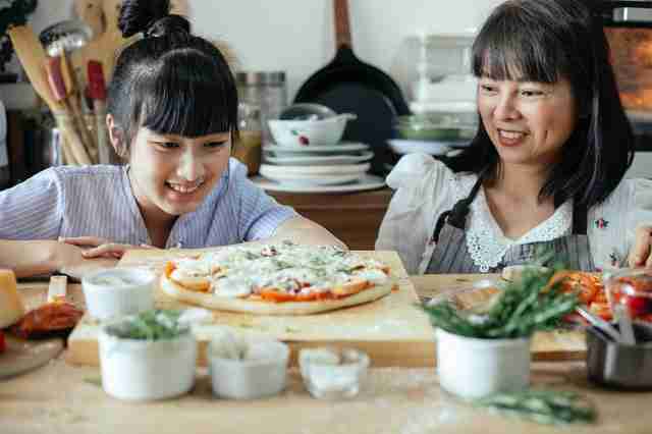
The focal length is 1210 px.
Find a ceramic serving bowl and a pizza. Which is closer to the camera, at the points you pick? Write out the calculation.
Ceramic serving bowl: pixel (147, 366), depth: about 131.0 cm
Pizza: pixel (277, 278), depth: about 152.9 cm
Compare the depths: 131.0 < 152.9
Answer: ceramic serving bowl
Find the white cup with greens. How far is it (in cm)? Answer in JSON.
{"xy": [495, 336], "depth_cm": 132.6}
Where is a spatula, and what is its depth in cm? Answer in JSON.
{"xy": [65, 110], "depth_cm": 225.8}
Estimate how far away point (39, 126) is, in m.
2.419
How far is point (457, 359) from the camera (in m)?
1.327
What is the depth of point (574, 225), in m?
1.941
